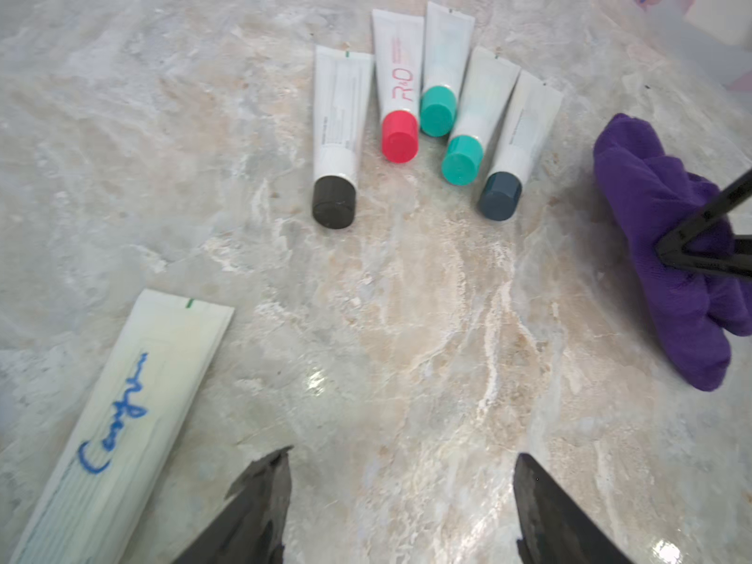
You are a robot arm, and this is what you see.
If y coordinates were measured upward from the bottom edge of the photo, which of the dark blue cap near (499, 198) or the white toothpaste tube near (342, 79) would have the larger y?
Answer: The white toothpaste tube.
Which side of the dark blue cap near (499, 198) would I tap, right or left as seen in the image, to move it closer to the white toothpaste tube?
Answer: Right.
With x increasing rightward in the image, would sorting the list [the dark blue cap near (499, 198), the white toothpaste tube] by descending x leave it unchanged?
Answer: Yes.
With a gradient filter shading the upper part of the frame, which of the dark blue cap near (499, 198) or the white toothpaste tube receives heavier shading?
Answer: The white toothpaste tube.
